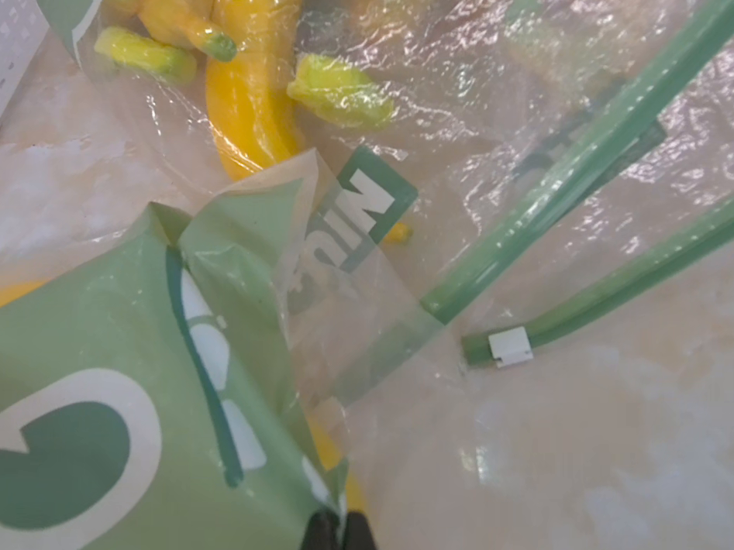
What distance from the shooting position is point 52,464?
11.2 centimetres

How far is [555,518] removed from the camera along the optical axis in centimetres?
19.1

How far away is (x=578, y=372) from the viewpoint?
207 millimetres

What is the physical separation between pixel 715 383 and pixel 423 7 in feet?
0.543

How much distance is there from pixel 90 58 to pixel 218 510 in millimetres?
193

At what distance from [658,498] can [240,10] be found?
219 millimetres

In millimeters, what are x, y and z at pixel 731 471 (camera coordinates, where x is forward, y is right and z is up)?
(190, 127, -64)

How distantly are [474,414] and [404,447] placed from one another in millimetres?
30

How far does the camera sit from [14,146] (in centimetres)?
28.1

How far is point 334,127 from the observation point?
0.588ft

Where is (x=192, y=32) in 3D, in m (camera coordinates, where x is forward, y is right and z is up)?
(0.187, -0.065, 0.084)

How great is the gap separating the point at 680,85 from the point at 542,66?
3.6 centimetres

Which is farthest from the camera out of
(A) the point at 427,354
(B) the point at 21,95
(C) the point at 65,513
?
(B) the point at 21,95

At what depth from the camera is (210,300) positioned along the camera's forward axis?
120 millimetres

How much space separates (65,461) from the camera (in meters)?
0.112

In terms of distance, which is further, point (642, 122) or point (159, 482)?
point (642, 122)

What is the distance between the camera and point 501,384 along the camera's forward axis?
20.9cm

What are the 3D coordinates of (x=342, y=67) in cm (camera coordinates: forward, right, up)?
(17.2, -0.9, 6.5)

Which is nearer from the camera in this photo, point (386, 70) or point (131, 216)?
point (386, 70)

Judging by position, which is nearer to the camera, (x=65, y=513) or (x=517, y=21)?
(x=65, y=513)

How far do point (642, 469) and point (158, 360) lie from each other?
0.171 m

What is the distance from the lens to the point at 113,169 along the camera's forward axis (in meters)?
0.268

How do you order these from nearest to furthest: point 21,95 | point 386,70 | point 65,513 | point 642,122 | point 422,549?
point 65,513
point 642,122
point 386,70
point 422,549
point 21,95
